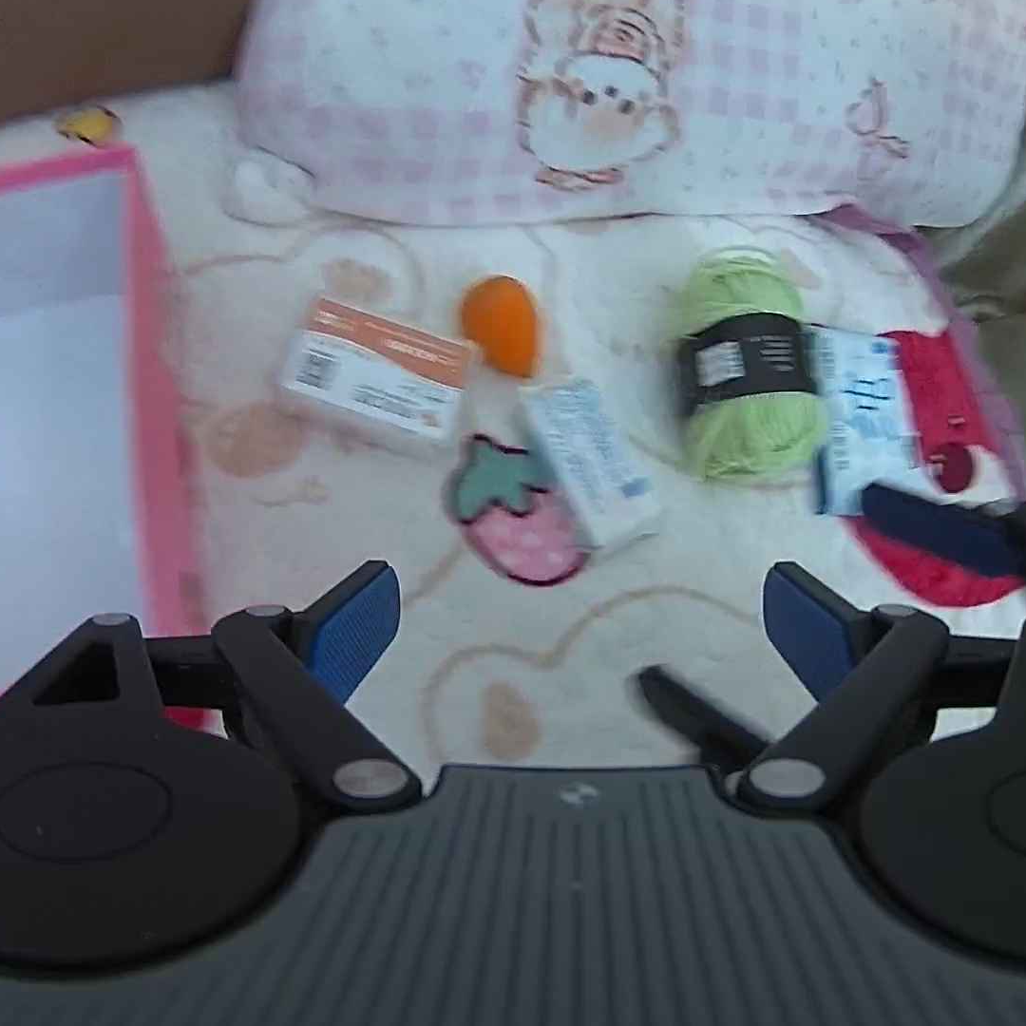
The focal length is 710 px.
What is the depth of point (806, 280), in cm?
45.9
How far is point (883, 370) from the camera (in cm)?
43.1
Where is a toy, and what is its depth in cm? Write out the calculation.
Pixel: (497, 308)
Opposite edges: (499, 276), (499, 370)
Size in the image = 370 - 276 = 94 px
Physical size ≈ 4.8 cm
Distance from the camera = focal length * physical size / size in the image = 710 * 4.8 / 94 = 36.3 cm
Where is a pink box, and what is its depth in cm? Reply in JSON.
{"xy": [27, 277], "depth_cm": 27.2}
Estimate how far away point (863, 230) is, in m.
0.502
